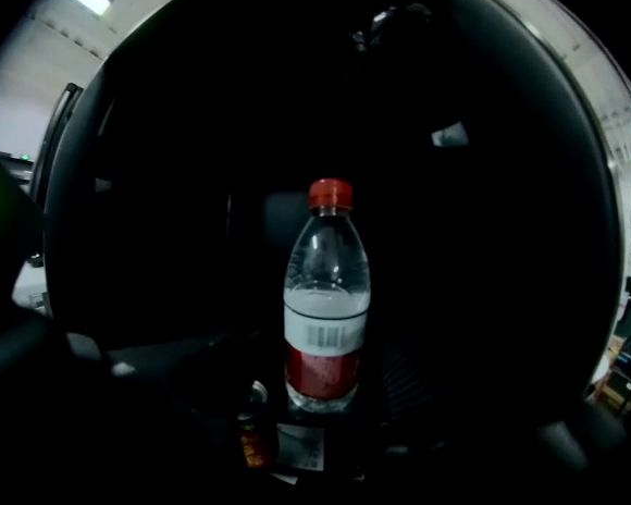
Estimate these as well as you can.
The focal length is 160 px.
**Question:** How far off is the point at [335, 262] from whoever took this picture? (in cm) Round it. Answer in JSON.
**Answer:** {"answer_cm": 10}

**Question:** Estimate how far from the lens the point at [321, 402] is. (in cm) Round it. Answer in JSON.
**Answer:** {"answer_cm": 9}

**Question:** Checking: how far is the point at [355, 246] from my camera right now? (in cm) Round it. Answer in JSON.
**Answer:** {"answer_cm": 10}

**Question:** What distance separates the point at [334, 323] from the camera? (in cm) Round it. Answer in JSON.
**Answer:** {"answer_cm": 9}

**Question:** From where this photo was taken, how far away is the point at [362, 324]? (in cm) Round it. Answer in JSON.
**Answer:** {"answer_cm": 9}

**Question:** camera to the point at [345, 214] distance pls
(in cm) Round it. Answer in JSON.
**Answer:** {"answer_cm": 10}

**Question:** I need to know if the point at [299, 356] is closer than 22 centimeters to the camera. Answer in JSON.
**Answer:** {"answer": true}

